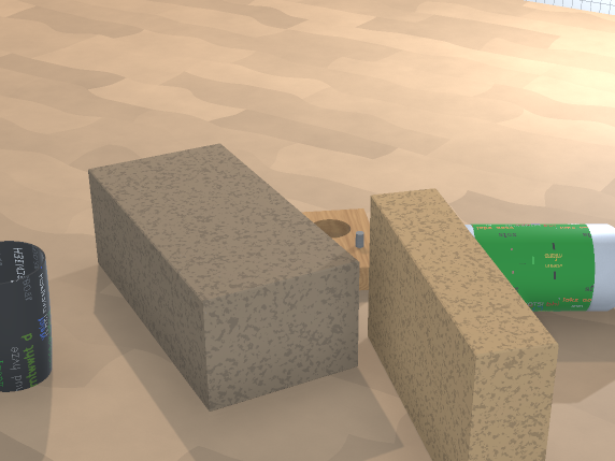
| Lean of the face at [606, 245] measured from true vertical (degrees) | 59 |
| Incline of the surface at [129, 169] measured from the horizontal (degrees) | 0 |
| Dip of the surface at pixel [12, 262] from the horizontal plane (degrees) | 88 |
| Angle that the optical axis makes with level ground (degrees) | 27 |
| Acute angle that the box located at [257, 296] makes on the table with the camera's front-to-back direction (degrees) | 27 |
